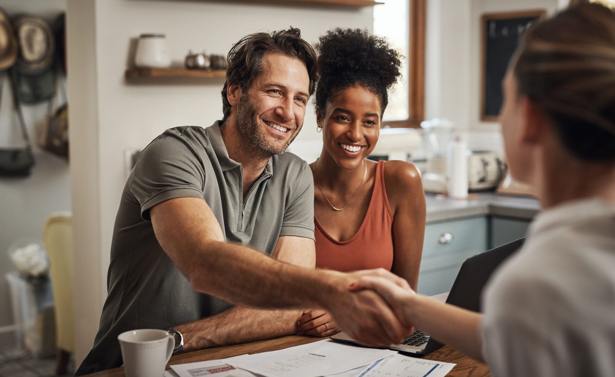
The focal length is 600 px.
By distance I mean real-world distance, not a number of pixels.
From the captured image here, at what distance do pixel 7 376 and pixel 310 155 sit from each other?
7.15ft

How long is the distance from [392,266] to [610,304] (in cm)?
141

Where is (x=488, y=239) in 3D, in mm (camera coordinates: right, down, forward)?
(969, 272, 3184)

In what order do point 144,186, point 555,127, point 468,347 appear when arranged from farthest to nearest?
point 144,186
point 468,347
point 555,127

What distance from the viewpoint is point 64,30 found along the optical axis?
13.1 ft

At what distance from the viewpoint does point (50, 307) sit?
3.65 m

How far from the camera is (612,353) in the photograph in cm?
61

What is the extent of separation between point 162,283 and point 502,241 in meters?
2.09

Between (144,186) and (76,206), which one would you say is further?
(76,206)

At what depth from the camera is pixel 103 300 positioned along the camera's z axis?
258 centimetres

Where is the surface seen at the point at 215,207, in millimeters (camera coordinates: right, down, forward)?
(-248, 52, 1603)

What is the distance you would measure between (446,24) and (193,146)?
2.99 metres

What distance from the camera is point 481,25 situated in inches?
160

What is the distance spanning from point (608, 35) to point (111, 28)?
87.9 inches

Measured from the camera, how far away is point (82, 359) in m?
2.82

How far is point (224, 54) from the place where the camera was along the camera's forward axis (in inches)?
111

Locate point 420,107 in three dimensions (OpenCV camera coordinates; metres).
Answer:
(0.80, -0.57, 4.21)

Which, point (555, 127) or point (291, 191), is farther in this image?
point (291, 191)

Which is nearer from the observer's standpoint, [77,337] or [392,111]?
[77,337]

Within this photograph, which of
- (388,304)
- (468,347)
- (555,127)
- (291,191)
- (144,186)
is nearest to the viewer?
(555,127)

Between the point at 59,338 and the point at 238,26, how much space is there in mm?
2014

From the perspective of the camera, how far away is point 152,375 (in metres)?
1.11

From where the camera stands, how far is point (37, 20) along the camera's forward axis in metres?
3.92
